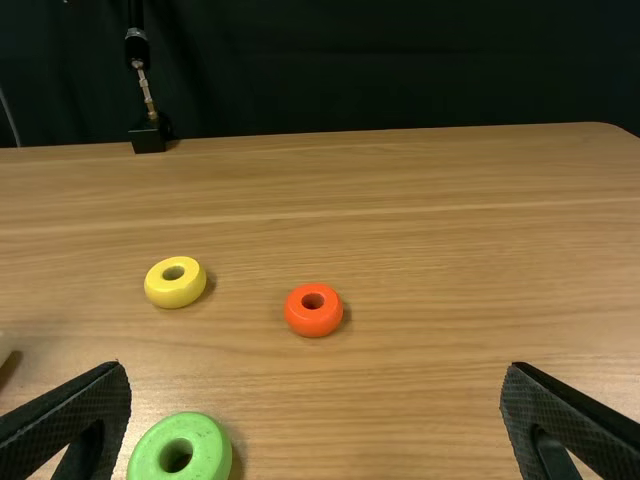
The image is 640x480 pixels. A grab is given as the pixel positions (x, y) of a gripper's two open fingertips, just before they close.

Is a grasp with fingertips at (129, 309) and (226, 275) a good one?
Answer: Yes

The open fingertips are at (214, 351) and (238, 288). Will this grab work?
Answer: No

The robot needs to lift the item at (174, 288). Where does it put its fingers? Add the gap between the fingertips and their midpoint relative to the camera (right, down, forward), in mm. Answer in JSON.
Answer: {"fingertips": [[135, 303], [219, 274]], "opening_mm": 70, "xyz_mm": [-113, 39, 325]}

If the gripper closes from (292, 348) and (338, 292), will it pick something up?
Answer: Yes

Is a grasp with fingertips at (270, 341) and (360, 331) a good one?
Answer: No

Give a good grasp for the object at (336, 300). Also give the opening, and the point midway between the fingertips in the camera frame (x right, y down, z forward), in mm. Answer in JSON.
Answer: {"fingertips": [[271, 319], [357, 314]], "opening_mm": 65, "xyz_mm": [1, 57, 294]}

